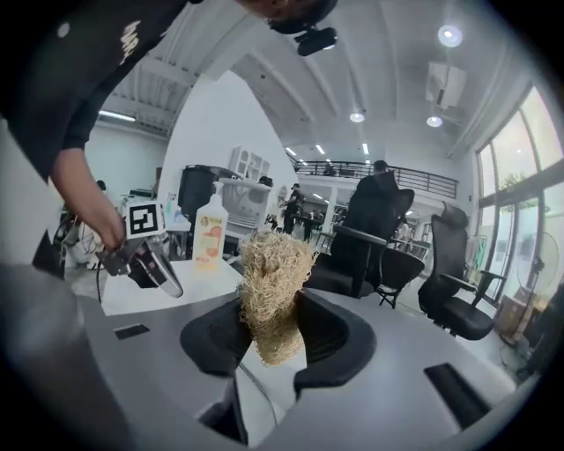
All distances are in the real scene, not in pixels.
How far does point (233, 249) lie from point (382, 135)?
714.2cm

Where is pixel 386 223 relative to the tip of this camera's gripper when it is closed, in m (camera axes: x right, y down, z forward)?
(0.597, -0.049, 0.529)

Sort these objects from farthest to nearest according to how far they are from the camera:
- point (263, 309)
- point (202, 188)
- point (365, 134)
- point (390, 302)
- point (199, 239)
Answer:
point (365, 134) → point (202, 188) → point (390, 302) → point (199, 239) → point (263, 309)

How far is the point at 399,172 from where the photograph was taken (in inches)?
156.58

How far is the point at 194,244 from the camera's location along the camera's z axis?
0.37 m

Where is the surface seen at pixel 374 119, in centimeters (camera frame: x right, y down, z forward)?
(385.5, -430.3, 402.8)

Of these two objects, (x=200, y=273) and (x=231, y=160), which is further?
(x=231, y=160)

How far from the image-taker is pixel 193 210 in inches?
54.75

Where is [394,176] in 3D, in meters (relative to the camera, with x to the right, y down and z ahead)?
(0.671, -0.274, 0.628)

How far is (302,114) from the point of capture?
525.3 cm

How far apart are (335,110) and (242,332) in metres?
7.04

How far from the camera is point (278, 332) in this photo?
3.33 inches

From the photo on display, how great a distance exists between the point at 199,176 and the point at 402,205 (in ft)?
5.82

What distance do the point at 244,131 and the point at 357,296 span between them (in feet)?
11.29

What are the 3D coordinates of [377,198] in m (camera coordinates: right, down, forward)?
(0.627, -0.157, 0.751)

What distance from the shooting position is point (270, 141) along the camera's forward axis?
130.29 inches

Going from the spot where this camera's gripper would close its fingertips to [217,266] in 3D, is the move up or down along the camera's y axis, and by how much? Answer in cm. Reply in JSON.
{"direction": "down", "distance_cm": 9.4}

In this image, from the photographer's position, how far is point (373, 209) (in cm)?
75.4

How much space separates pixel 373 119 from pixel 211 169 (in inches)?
256.89

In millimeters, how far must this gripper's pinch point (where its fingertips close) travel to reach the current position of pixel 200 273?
405

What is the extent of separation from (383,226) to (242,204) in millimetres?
1049

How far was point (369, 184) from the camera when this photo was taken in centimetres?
82.4

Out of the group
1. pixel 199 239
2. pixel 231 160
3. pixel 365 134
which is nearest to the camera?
pixel 199 239

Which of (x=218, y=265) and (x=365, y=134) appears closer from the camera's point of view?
(x=218, y=265)

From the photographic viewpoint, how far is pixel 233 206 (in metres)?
1.12

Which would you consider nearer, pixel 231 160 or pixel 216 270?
pixel 216 270

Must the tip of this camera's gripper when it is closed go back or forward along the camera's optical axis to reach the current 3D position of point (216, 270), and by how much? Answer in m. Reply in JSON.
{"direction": "forward", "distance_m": 0.303}
